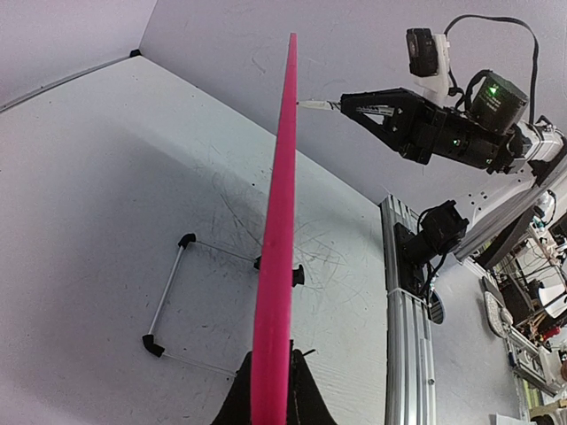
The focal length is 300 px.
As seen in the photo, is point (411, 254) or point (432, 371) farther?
point (411, 254)

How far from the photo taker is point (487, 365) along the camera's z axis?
526mm

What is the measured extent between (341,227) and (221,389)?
38.2cm

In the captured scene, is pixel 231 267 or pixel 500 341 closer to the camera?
pixel 231 267

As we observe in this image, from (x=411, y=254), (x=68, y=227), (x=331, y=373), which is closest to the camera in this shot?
(x=68, y=227)

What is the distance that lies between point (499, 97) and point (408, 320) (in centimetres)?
38.9

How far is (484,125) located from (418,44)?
118mm

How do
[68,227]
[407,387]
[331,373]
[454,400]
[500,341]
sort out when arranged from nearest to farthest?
1. [68,227]
2. [331,373]
3. [407,387]
4. [454,400]
5. [500,341]

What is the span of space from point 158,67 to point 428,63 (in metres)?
0.592

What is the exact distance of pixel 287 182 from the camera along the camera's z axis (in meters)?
0.083

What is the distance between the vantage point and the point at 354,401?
0.328 meters

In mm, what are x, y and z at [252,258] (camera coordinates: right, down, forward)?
(-33, 69, 408)

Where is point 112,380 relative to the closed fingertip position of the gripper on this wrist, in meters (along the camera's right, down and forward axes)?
(-0.149, 0.106, 0.123)

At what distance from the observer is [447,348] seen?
1.614 feet

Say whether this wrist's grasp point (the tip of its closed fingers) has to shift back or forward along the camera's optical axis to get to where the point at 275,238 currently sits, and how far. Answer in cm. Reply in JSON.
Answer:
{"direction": "back", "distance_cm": 2.5}

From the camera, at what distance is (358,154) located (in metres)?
0.692

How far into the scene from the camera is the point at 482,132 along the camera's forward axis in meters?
0.292

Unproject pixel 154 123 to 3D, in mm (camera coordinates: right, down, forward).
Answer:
(-211, -146, 483)

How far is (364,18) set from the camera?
0.520 metres

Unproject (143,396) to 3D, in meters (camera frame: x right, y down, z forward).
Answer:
(-0.122, 0.174, 0.222)

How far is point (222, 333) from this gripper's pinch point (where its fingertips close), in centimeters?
24.2

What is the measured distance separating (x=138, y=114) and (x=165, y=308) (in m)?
0.350

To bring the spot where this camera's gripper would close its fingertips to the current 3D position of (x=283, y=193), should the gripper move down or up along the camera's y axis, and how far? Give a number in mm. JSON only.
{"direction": "up", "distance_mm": 55}

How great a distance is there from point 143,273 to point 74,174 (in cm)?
16.4

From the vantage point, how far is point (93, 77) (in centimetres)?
47.8

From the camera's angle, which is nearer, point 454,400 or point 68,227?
point 68,227

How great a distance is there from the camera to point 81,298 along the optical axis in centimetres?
24.9
